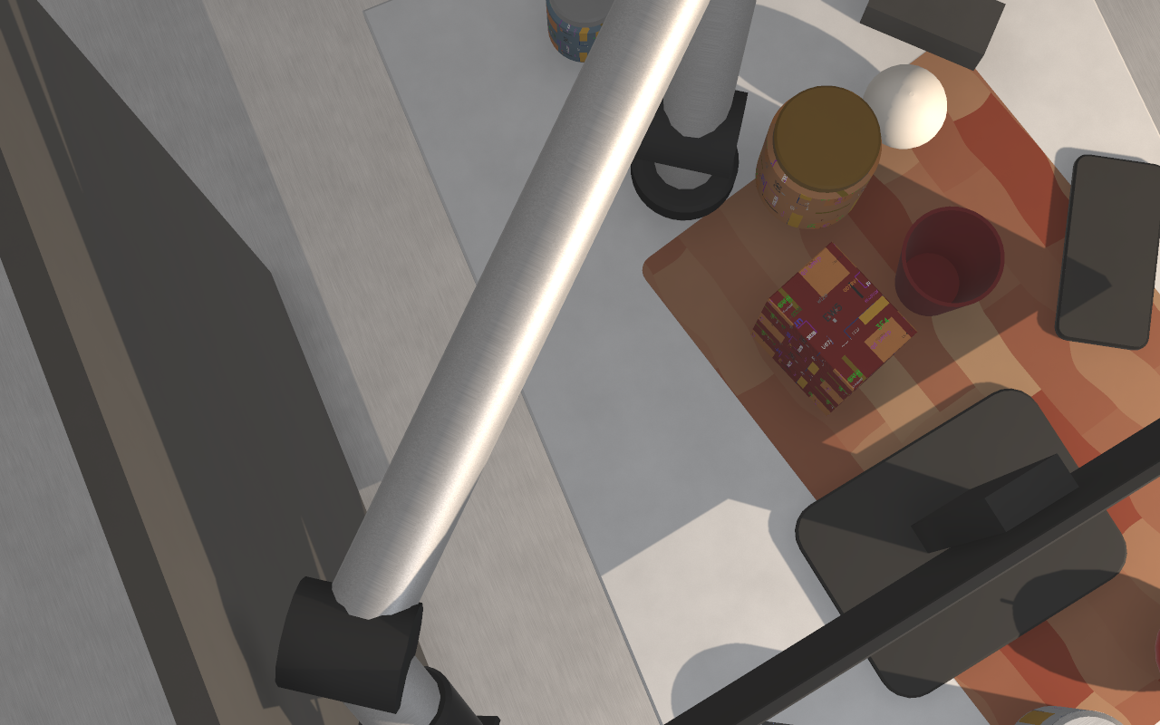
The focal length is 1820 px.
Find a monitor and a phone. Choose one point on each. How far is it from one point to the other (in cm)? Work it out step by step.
Monitor: pixel (982, 542), depth ≈ 120.6 cm
Phone: pixel (1109, 253), depth ≈ 145.2 cm
Offset in the image plane ≈ 25.8 cm
Depth offset = 145.2 - 120.6 = 24.6 cm
Total distance = √(offset in the image plane² + depth offset²) = √(25.8² + 24.6²) = 35.6 cm
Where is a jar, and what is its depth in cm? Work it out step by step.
Position in the image: (817, 157)
Edge pixels: (768, 132), (867, 182)
Span in pixels = √((867 - 768)² + (182 - 132)²) = 111 px
Real span ≈ 8.3 cm
Distance = focal length × real span / span in pixels = 1820 × 8.3 / 111 = 136.1 cm
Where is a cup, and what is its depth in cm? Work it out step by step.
Position in the image: (948, 261)
Edge pixels: (895, 275), (1000, 241)
Span in pixels = √((1000 - 895)² + (275 - 241)²) = 110 px
Real span ≈ 8.2 cm
Distance = focal length × real span / span in pixels = 1820 × 8.2 / 110 = 135.7 cm
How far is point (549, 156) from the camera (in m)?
1.038
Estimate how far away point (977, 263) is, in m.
1.408
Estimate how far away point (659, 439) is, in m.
1.440
